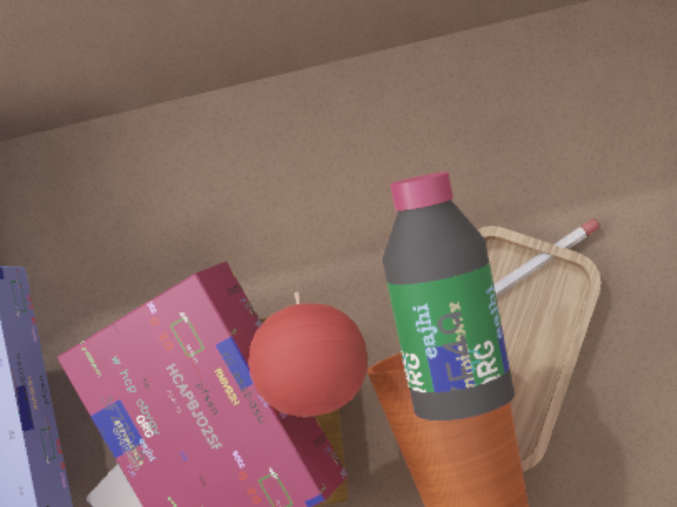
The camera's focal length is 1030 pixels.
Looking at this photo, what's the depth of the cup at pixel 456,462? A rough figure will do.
Approximately 0.57 m
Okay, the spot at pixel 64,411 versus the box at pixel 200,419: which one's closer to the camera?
The box at pixel 200,419
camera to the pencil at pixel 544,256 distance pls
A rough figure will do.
Approximately 0.64 m
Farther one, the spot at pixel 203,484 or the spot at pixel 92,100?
The spot at pixel 92,100
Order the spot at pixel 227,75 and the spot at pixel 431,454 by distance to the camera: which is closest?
The spot at pixel 431,454
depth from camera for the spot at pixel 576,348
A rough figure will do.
Approximately 0.63 m
